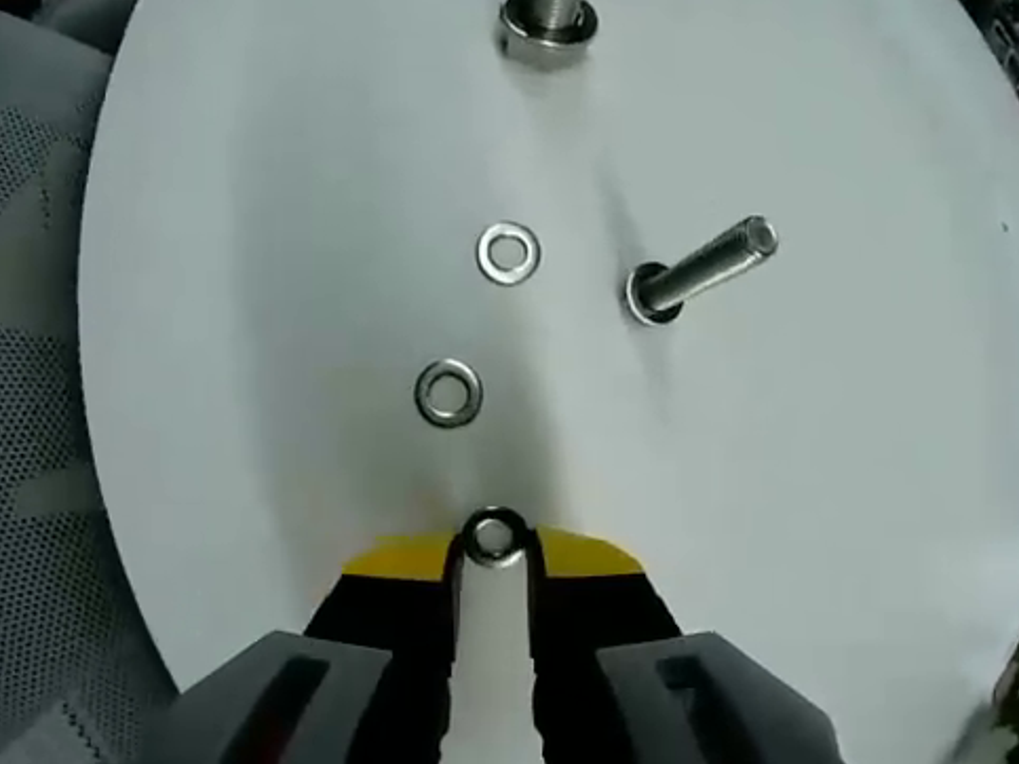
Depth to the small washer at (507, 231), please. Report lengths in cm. 13.0
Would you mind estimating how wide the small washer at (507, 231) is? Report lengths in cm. 1.8
